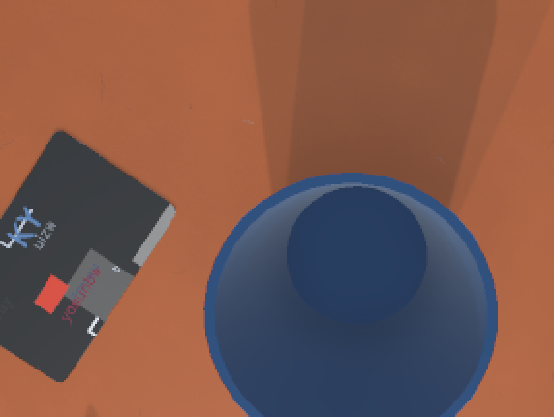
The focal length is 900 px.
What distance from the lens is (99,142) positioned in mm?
347

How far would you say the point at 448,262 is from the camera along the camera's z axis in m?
0.299

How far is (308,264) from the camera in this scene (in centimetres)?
34.2

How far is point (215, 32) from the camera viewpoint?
1.100ft

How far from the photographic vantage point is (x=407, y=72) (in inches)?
12.99

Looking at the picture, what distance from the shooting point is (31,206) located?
353mm

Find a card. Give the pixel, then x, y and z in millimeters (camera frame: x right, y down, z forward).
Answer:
(61, 256), at (-82, 19, 355)

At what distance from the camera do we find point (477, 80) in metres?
0.328

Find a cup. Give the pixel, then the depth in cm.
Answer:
[351,315], 34.3 cm
